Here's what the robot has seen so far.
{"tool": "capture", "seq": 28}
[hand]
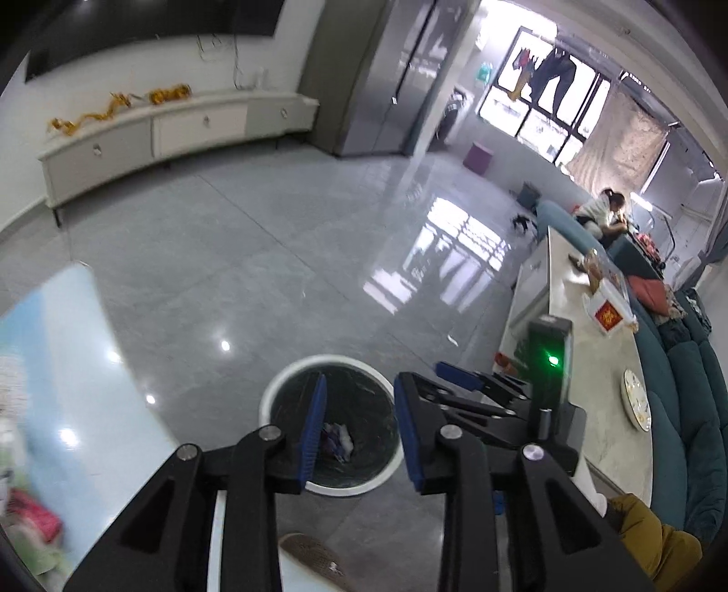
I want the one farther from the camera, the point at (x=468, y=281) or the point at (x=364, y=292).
the point at (x=468, y=281)

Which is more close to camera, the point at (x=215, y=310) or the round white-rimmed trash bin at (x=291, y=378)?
the round white-rimmed trash bin at (x=291, y=378)

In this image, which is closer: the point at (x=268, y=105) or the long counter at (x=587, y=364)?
the long counter at (x=587, y=364)

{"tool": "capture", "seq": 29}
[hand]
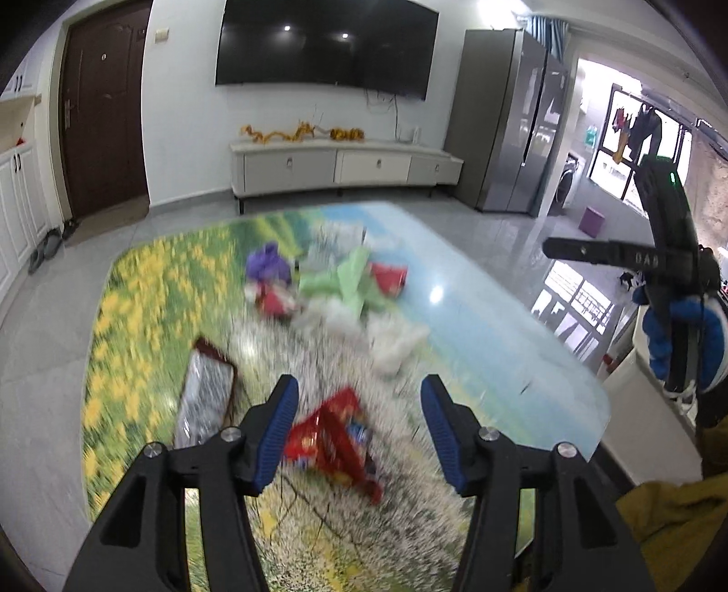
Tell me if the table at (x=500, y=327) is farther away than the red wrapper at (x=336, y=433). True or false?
true

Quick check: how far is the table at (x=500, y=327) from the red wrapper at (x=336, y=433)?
265 mm

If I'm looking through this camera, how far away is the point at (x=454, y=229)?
1748 mm

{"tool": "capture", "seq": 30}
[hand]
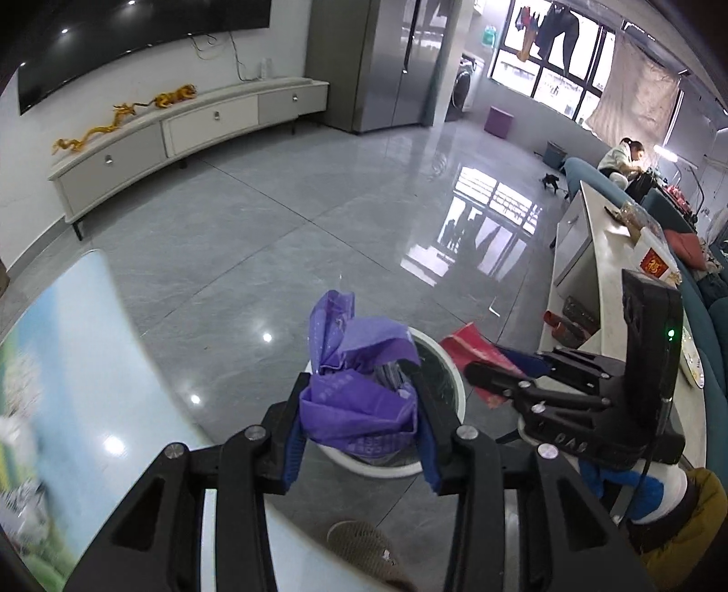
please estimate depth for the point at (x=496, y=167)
1822 mm

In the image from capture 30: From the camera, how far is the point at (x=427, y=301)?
854 mm

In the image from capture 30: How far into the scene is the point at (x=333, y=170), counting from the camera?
1323 mm

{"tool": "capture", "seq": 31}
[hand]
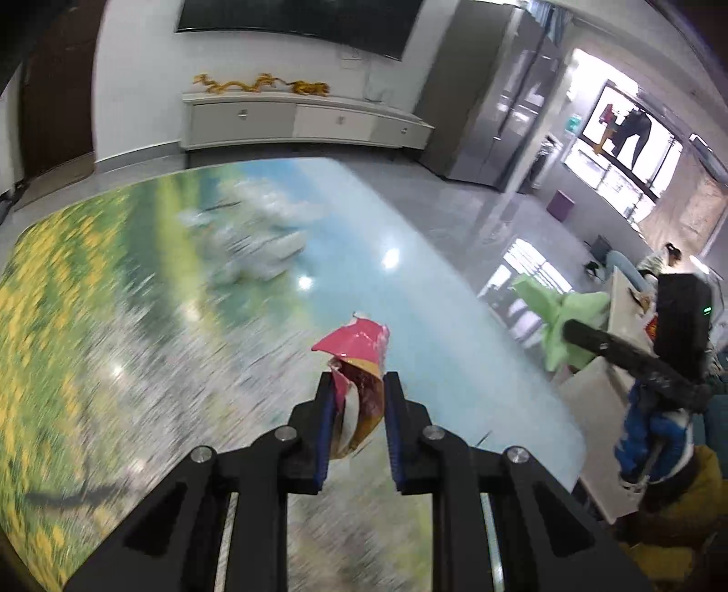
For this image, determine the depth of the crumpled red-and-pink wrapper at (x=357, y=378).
118 mm

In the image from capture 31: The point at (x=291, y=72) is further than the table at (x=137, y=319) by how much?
1087 mm

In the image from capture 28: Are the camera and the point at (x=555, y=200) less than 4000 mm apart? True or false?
true

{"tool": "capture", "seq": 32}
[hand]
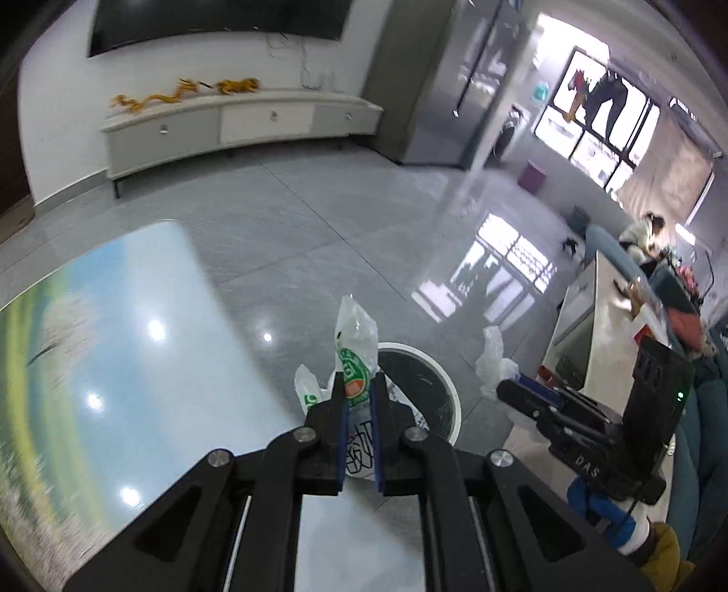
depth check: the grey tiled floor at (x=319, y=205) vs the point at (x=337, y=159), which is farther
the point at (x=337, y=159)

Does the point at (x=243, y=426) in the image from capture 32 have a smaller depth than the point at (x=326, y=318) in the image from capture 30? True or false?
false

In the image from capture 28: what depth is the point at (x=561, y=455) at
134 mm

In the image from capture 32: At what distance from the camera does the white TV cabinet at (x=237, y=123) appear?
1165 mm

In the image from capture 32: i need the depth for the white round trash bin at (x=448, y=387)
486 mm

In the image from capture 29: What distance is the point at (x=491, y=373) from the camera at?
274 mm

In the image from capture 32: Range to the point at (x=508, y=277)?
1321 mm

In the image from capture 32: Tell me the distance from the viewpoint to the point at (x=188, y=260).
277 mm

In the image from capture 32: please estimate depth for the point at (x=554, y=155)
2525 mm

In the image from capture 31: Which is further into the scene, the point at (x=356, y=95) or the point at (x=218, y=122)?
the point at (x=356, y=95)

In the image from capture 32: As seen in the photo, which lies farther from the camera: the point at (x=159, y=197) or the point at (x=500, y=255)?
the point at (x=500, y=255)

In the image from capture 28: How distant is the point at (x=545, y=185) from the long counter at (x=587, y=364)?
3324 mm

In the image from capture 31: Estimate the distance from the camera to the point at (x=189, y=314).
192 mm

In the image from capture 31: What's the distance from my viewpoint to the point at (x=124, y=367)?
145 mm

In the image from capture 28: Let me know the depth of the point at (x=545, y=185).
2727 mm

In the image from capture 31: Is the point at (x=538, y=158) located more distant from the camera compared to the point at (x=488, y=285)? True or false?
true

